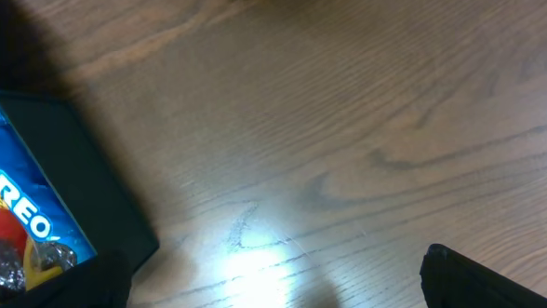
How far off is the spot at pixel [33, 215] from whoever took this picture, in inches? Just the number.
9
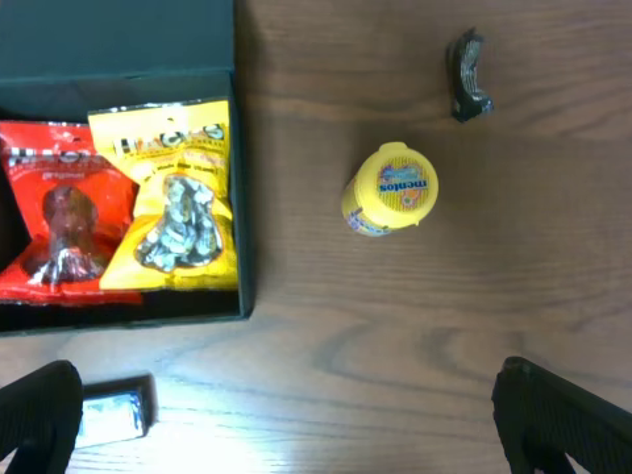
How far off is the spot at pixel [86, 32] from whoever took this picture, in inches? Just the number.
13
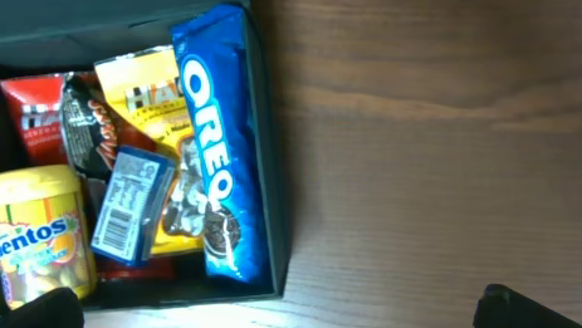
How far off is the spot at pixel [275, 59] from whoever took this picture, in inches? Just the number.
13
